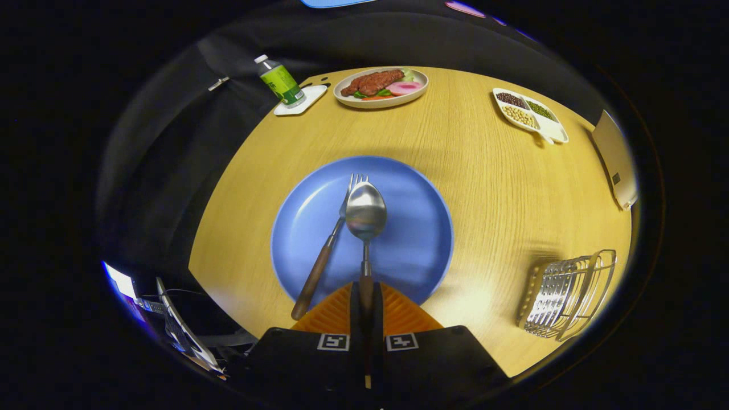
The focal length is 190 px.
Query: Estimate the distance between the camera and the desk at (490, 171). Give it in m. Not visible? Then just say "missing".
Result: 0.197 meters
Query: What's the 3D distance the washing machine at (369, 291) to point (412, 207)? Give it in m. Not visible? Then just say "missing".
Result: missing
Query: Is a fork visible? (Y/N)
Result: Y
